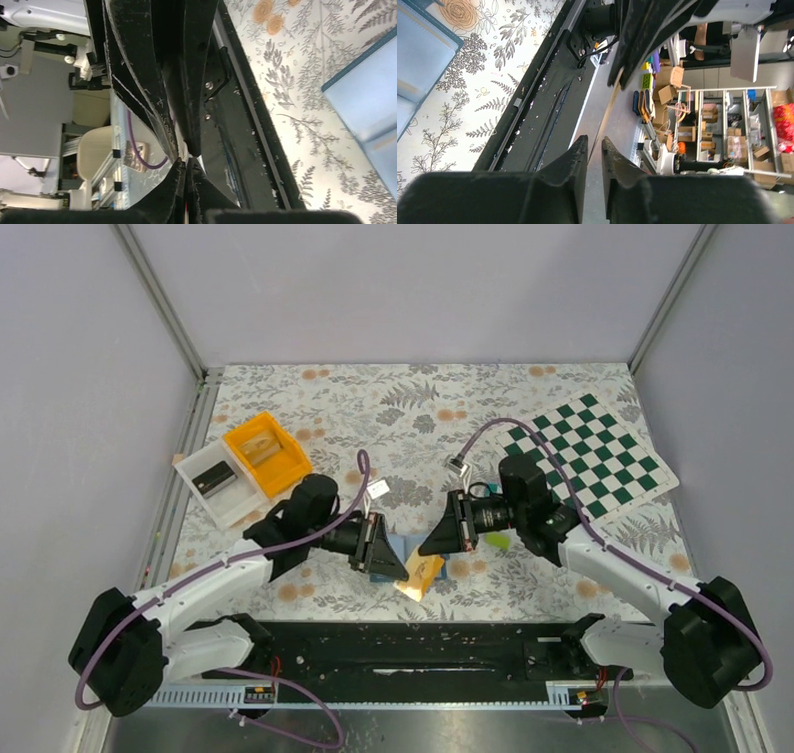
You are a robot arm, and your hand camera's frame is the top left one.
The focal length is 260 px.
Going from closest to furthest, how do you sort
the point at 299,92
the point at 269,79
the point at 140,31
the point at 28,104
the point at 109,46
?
the point at 140,31
the point at 109,46
the point at 299,92
the point at 269,79
the point at 28,104

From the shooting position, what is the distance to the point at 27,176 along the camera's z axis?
273.0 centimetres

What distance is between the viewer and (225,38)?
1.540 feet

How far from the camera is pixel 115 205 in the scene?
77.9 centimetres

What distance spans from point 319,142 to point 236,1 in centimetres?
28.7

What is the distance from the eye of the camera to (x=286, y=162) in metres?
0.32

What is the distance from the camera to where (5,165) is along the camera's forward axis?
8.627 feet

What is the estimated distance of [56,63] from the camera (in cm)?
217.8

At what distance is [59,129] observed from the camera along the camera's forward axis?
2.10 meters

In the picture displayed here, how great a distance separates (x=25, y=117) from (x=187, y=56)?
87.59 inches

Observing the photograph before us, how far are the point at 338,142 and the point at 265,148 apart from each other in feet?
0.32

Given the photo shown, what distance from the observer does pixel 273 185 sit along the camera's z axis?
33.2cm

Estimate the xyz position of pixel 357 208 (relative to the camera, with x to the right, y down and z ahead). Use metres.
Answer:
(0.151, 0.092, 0.249)

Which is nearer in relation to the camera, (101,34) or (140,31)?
(140,31)

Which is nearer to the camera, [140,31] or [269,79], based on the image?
[140,31]

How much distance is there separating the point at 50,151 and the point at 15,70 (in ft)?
4.84

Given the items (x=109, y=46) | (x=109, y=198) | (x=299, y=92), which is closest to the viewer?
(x=109, y=46)

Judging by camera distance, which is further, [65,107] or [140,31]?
[65,107]

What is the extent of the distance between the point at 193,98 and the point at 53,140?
2.23 meters

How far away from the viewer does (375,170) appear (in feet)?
0.77

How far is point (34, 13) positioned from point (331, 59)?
0.40 meters

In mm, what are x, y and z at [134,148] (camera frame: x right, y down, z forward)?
(-176, 99, 705)

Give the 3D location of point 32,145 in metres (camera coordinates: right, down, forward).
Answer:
(-1.275, 0.254, 1.948)
